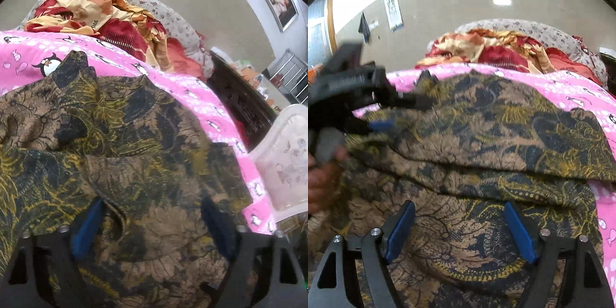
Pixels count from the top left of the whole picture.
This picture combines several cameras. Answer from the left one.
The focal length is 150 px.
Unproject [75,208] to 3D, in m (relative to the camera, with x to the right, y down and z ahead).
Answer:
(-0.063, 0.043, 0.098)

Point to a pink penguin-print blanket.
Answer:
(24, 56)

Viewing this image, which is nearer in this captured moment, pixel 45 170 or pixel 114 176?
pixel 45 170

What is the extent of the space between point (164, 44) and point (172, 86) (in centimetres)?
45.8

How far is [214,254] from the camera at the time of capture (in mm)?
154

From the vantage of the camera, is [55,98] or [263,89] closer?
[55,98]

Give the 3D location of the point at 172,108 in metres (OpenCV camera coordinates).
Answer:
(0.030, -0.075, 0.233)

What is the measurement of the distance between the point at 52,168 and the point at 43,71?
0.440 feet

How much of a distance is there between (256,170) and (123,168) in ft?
1.455

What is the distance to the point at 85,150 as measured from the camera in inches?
5.00

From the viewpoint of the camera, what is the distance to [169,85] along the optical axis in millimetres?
374

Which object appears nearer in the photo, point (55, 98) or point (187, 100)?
point (55, 98)

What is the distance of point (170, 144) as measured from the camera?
0.210 m

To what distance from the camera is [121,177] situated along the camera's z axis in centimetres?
13.7

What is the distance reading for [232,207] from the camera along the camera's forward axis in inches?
8.68

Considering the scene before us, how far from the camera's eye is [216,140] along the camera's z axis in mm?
334

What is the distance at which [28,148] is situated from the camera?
0.315 ft

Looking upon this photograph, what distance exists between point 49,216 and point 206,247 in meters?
0.183
